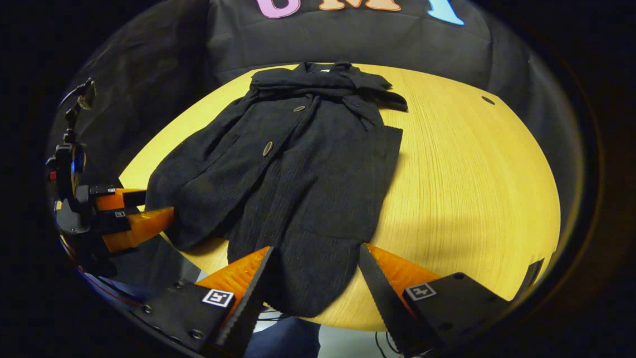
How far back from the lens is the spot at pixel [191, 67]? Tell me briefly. The spot at pixel [191, 67] lies at roughly 0.74 m from the camera.
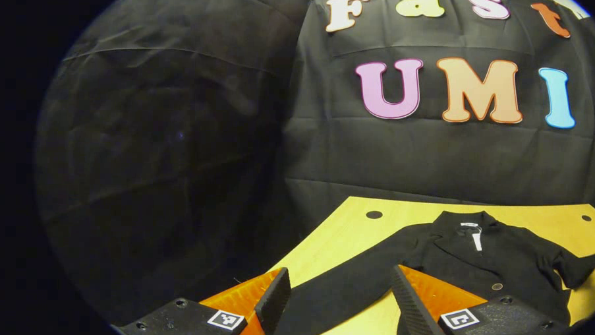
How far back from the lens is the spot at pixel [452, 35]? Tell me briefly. The spot at pixel [452, 35] lies at roughly 0.49 m from the camera.
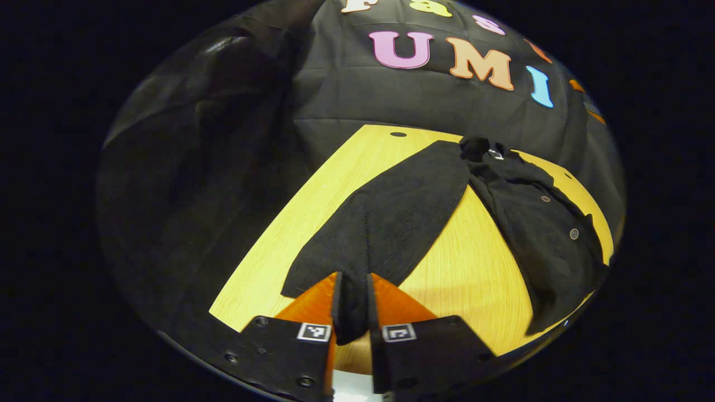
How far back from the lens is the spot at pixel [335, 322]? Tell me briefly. The spot at pixel [335, 322] lies at roughly 0.07 m from the camera.
